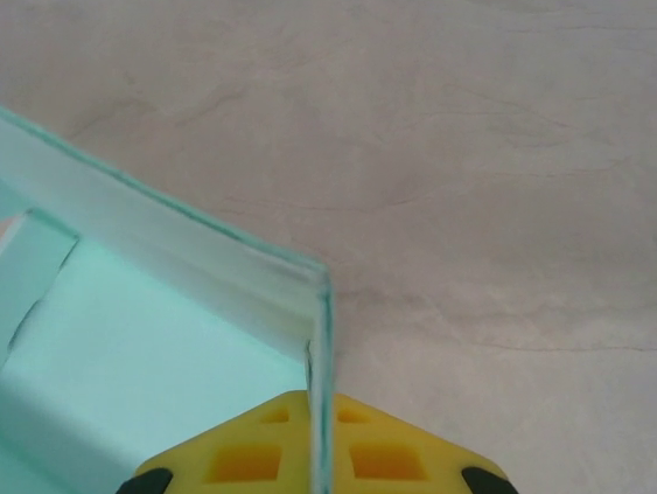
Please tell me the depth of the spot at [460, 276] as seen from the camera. Around 20.4 cm.
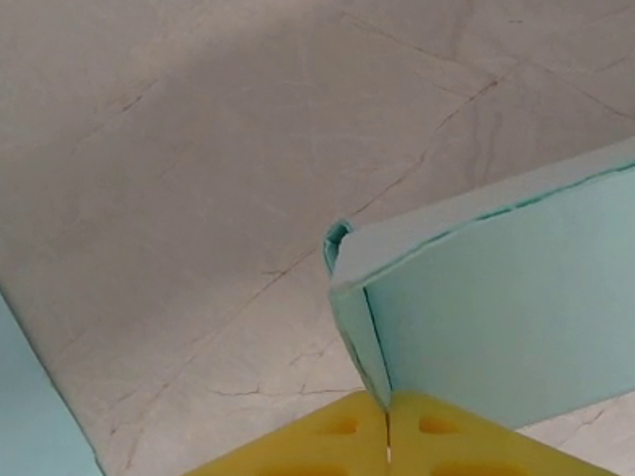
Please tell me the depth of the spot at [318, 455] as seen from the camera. Around 7.4 cm.
